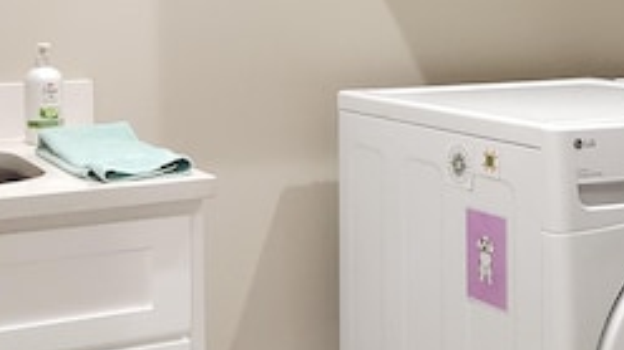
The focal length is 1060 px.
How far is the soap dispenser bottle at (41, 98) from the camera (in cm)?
187.4
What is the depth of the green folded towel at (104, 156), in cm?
166.9
